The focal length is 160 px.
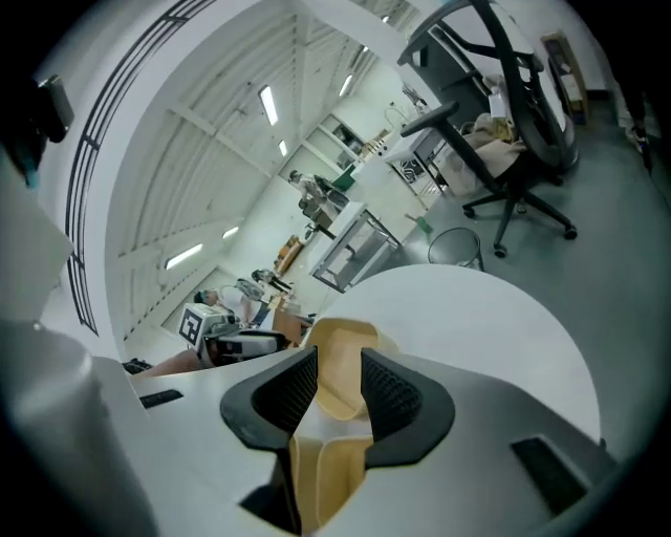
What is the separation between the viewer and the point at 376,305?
25.6 centimetres

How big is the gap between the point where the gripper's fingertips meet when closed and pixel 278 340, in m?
0.178

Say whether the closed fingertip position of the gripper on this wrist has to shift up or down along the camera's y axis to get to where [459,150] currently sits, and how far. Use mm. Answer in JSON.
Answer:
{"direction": "up", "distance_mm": 454}

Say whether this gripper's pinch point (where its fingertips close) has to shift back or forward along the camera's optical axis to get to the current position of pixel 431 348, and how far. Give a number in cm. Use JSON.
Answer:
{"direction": "forward", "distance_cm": 4.4}

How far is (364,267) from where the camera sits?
4.411 feet

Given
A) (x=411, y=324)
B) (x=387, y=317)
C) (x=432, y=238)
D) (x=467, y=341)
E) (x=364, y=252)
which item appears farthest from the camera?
(x=364, y=252)

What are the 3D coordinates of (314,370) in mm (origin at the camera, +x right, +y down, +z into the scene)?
(-15, 65, 95)

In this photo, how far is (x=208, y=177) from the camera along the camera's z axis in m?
2.155

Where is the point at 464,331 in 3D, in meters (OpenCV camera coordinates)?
(0.129, 0.059, 0.129)

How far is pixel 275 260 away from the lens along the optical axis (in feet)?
19.234

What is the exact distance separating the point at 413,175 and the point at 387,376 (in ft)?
9.348

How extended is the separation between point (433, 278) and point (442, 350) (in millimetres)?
92

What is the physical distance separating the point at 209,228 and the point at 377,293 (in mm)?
4755

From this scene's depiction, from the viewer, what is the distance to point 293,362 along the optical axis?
7.7 centimetres

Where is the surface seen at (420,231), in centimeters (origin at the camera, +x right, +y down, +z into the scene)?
(66.6, -33.0, 114.6)

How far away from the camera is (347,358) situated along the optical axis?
0.246 meters

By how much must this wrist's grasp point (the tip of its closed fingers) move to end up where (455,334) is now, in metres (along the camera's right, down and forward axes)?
(0.130, 0.010, 0.030)

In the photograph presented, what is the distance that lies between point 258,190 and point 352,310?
590.0cm

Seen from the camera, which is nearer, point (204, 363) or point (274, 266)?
point (204, 363)

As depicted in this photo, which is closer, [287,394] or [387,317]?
[287,394]

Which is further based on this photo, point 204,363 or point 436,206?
point 436,206

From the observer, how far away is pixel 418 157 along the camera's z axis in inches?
38.99

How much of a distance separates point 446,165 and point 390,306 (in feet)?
2.060

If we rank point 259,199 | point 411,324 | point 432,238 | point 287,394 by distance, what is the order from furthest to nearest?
point 259,199, point 432,238, point 411,324, point 287,394

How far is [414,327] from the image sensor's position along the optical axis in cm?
18.2

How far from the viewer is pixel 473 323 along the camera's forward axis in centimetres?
12.5

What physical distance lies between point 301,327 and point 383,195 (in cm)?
280.9
